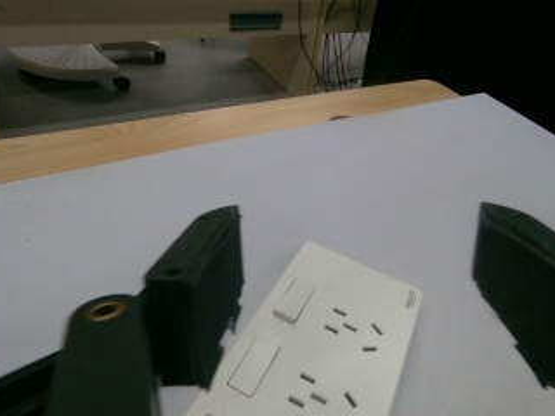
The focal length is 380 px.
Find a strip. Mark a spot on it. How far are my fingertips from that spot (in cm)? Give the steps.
Where the fingertips would meet: pixel (351, 233), depth ≈ 11.4 cm
Strip: pixel (325, 347), depth ≈ 20.2 cm
Ahead = object depth - fingertip depth = 20.2 - 11.4 = 8.8 cm
Right of the fingertips ≈ -0.7 cm
Down from the fingertips ≈ 6.7 cm
Total distance = √(ahead² + right² + down²) = √(8.8² + (-0.7)² + 6.7²) = 11.1 cm
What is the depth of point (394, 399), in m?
0.212
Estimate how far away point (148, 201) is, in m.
0.292
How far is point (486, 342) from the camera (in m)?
0.249
